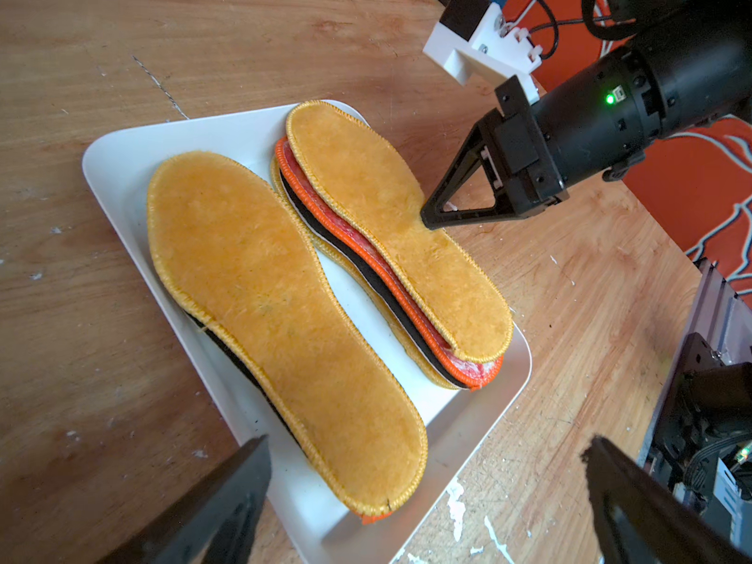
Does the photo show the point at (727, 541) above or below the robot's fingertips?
Below.
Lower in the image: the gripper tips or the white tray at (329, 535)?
The white tray at (329, 535).
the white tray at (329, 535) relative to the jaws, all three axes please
5.3 centimeters to the left, 11.5 centimeters down and 3.3 centimeters forward.
